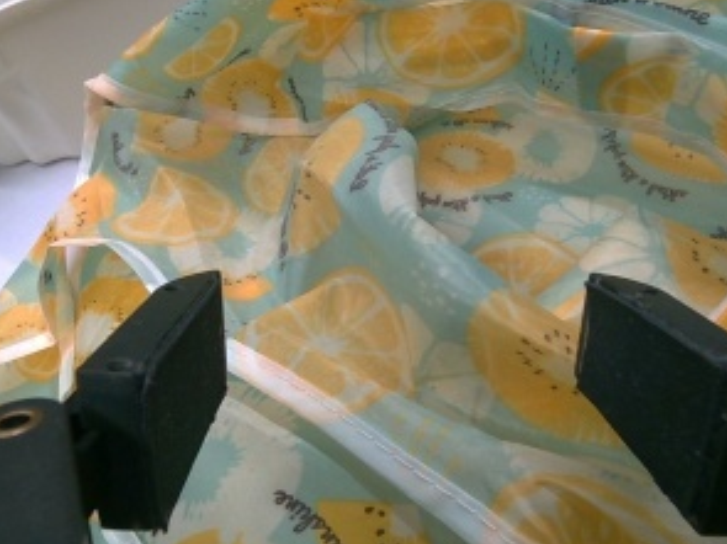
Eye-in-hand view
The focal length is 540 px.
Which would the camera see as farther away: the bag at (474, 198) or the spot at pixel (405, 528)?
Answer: The bag at (474, 198)
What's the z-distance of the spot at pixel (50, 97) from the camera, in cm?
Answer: 26 cm
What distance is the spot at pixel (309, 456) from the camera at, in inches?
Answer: 5 in
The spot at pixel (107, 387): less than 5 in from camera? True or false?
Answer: True
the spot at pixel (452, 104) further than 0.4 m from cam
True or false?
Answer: False
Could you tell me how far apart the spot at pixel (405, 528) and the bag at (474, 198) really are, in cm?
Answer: 14 cm
